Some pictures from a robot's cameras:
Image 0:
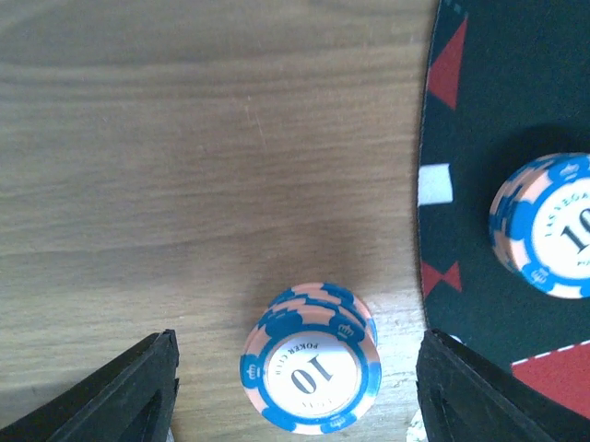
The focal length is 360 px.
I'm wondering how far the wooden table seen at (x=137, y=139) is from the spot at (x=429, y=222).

approximately 94 millimeters

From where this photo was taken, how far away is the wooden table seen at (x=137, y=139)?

approximately 112 millimeters

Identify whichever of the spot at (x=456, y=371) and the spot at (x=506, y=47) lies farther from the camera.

the spot at (x=506, y=47)

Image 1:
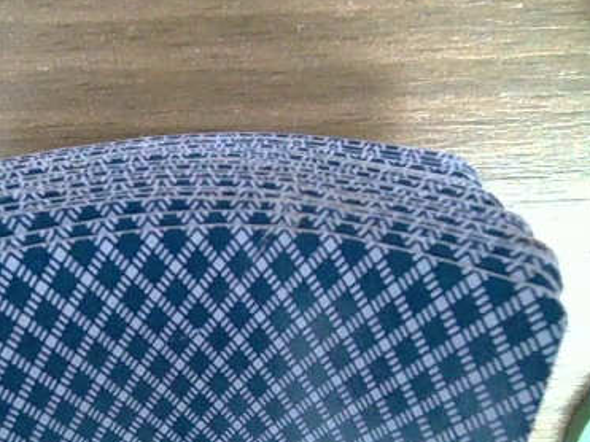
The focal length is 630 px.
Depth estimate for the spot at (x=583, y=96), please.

approximately 79 millimeters

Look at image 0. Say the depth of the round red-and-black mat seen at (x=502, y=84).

approximately 104 millimeters

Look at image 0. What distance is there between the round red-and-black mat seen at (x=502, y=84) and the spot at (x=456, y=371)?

approximately 82 millimeters

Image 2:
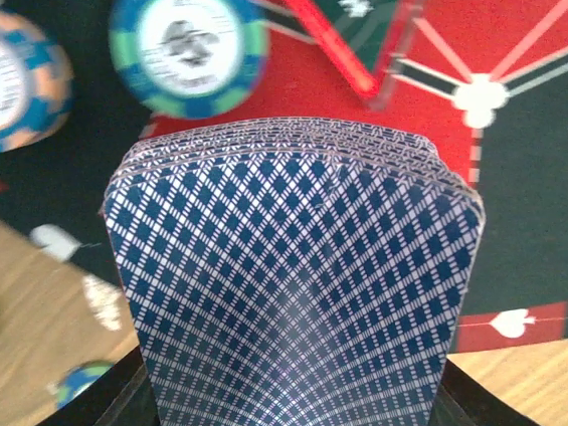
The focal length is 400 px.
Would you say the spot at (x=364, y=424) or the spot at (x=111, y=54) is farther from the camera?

the spot at (x=111, y=54)

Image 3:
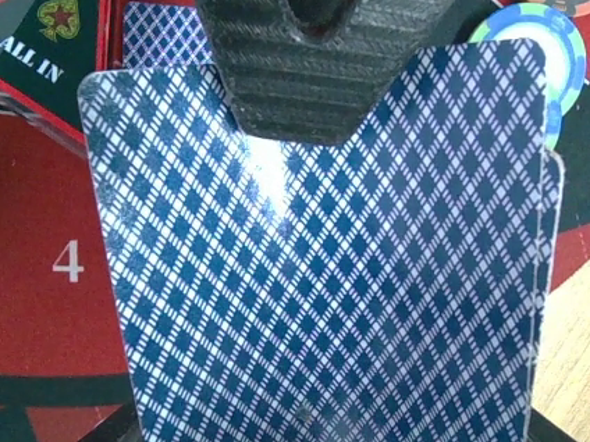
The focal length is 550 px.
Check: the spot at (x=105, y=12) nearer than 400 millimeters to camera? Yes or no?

yes

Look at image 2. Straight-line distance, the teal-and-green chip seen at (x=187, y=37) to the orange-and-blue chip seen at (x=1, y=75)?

approximately 54 millimeters

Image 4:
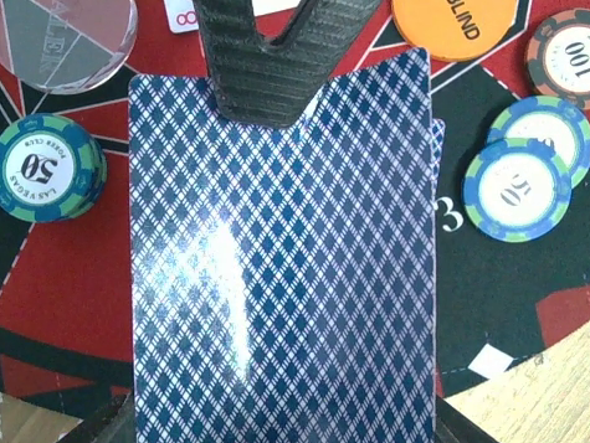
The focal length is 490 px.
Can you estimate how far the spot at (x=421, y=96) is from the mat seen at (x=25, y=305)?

approximately 173 millimeters

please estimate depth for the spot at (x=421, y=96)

approximately 88 millimeters

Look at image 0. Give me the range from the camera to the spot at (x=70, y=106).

approximately 111 millimeters

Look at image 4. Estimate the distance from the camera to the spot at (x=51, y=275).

approximately 189 millimeters

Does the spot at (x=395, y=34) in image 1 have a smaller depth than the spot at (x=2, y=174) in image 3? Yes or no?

yes

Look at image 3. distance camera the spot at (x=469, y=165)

approximately 60 millimeters

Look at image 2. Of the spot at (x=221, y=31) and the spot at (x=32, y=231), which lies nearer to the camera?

the spot at (x=221, y=31)

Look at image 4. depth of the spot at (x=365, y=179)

approximately 87 millimeters

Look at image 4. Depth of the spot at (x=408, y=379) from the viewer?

approximately 81 millimeters

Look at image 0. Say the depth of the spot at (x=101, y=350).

approximately 127 millimeters

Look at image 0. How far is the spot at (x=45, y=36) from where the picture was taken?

approximately 107 millimeters

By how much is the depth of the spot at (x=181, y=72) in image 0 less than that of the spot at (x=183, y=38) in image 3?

57 millimeters

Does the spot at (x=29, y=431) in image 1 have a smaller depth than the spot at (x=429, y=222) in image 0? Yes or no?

yes

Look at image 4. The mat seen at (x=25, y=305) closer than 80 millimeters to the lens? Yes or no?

no

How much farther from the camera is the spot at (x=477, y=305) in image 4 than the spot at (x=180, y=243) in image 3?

126 millimeters

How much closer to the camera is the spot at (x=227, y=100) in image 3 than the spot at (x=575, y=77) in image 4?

133 millimeters

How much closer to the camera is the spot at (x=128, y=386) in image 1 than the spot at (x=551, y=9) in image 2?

63 millimeters

